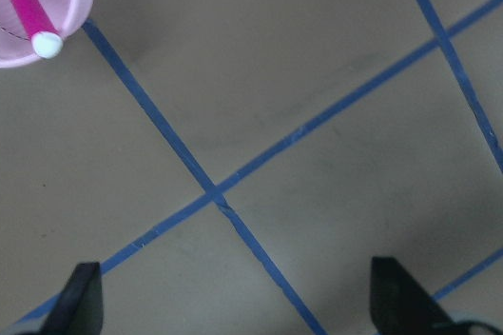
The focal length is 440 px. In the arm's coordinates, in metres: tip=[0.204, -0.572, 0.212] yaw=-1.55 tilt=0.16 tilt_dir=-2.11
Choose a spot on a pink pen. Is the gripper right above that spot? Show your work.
Pink pen: pixel (48, 44)
Going straight down, the gripper lands at: (180, 130)
Error right in the image ≈ -0.077 m
Error up in the image ≈ 0.079 m
Image right, in the arm's axes = (cos(yaw), sin(yaw)) = (cos(-1.55), sin(-1.55)) = (0.021, -1.000)
Image up, in the arm's axes = (-sin(yaw), cos(yaw)) = (1.000, 0.021)
Move = error right · image right + error up · image up = -0.077 · (0.021, -1.000) + 0.079 · (1.000, 0.021) = (0.077, 0.079) m
Target = tip + move = (0.204, -0.572) + (0.077, 0.079) = (0.281, -0.493) m
Distance to move = √(0.077² + 0.079²) = 0.110 m
Lined up (within 0.02 m)? 0.110 ≥ 0.02, so no
